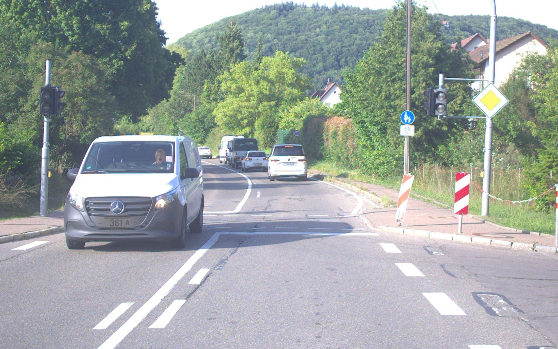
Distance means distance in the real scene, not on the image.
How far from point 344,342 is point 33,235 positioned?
1124cm

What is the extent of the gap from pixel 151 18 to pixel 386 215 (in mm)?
42936

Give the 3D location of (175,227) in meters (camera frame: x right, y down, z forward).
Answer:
(-1.65, 0.91, 16.08)

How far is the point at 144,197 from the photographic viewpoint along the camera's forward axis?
15970 millimetres

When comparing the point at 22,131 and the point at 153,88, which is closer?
the point at 22,131

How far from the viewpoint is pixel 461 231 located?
1841 cm

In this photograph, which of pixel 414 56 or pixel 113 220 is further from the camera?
pixel 414 56

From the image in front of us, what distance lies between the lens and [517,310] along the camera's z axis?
392 inches

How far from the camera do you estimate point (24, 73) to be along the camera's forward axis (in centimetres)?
3955

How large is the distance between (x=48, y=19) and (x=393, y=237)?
4742 cm

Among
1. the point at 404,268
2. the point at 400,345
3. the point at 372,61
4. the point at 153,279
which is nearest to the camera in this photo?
the point at 400,345

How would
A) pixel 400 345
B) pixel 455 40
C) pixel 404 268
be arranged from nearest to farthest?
pixel 400 345 → pixel 404 268 → pixel 455 40

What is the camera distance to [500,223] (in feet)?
68.0

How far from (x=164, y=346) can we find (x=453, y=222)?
13.8 m

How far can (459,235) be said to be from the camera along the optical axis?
17.8 metres

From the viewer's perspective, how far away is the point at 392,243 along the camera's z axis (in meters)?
17.1

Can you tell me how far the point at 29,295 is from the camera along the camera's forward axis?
11.0 m

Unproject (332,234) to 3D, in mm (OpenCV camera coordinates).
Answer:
(1049, 1195, 18907)

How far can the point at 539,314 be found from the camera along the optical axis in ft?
31.9

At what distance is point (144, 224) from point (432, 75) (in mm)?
29257

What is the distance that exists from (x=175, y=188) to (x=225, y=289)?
5030mm

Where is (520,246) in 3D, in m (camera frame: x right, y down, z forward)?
(4.12, 1.27, 16.86)

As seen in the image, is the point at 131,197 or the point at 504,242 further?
the point at 504,242
